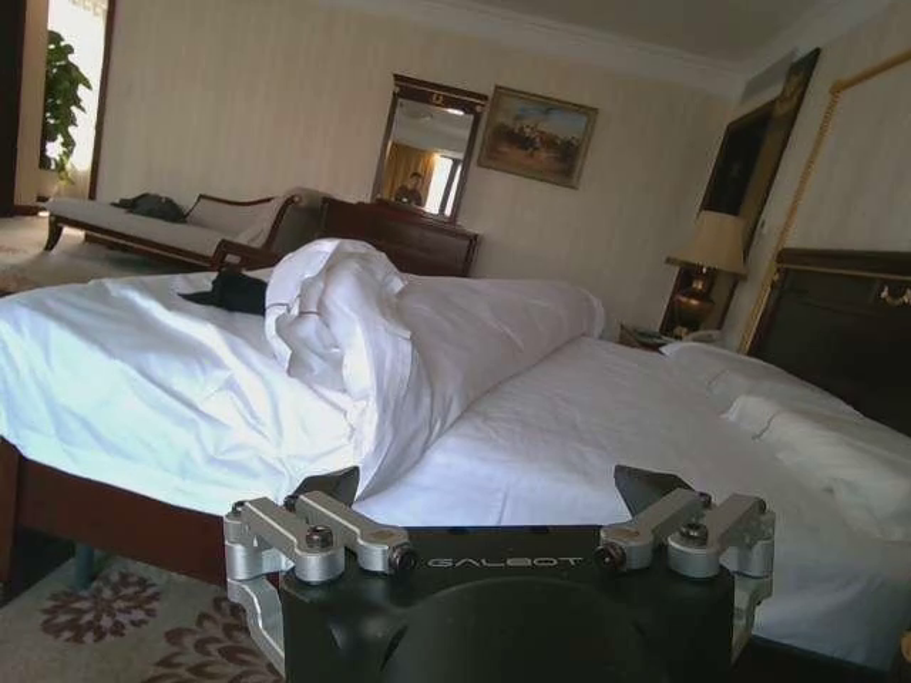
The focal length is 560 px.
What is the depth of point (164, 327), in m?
1.054
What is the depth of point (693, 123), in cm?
411.8
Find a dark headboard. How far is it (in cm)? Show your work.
Position in the image: (422, 245)
Opposite edges: (323, 210), (471, 263)
Size in pixels = √((471 − 323)² + (263 − 210)²) = 157 px
Actual size ≈ 113.4 cm
Depth = focal length × actual size ÷ size in pixels = 560 × 113.4 ÷ 157 = 404.5 cm
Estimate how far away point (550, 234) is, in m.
4.372
